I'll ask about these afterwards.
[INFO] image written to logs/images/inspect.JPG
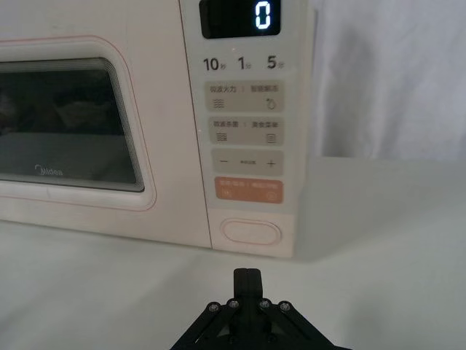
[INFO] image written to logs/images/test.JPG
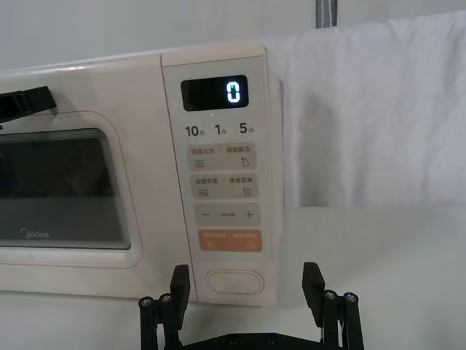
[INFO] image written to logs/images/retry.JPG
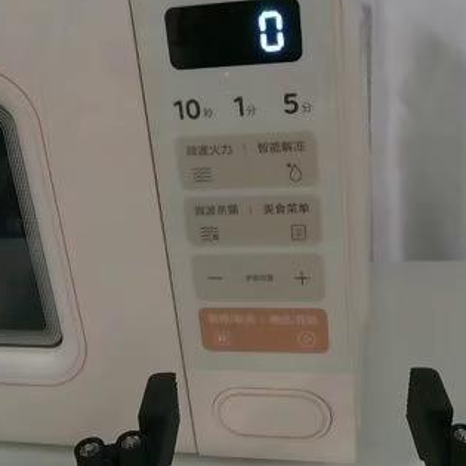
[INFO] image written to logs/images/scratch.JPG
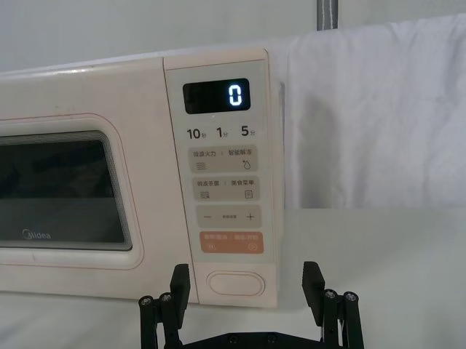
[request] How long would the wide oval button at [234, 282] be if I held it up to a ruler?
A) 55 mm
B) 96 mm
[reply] A
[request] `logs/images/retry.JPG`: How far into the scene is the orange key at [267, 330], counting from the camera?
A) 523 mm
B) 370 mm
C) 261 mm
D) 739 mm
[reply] C
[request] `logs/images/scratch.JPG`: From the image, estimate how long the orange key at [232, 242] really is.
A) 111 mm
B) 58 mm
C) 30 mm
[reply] B
